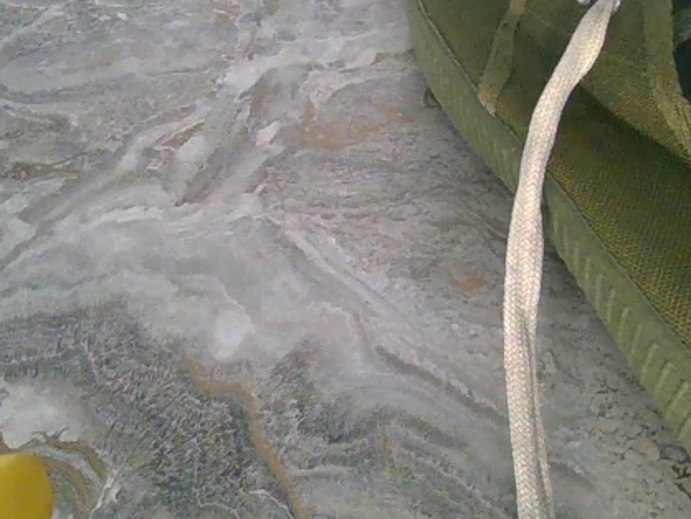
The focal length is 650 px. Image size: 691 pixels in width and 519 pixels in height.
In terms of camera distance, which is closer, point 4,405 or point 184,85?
point 4,405

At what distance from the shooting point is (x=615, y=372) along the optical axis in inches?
6.33

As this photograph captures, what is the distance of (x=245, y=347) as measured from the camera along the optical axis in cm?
17.3

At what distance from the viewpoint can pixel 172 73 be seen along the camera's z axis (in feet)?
0.788

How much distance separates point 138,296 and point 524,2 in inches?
5.51

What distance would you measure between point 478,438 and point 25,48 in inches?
8.93

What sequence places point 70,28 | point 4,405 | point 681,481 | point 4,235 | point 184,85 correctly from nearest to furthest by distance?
point 681,481
point 4,405
point 4,235
point 184,85
point 70,28

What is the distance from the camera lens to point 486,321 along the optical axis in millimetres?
172

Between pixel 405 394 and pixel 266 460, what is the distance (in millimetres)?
37

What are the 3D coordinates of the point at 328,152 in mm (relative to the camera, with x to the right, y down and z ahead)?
(-6, -35, 211)

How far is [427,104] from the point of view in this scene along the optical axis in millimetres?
221

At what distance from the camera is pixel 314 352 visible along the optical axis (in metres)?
0.170

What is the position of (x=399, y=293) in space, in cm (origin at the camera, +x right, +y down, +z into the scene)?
(1.5, 0.9, 17.9)

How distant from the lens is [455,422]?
157 millimetres

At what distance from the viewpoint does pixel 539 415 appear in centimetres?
15.6

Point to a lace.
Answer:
(529, 338)

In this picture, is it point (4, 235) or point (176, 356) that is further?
point (4, 235)

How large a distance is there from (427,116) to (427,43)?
0.086 feet
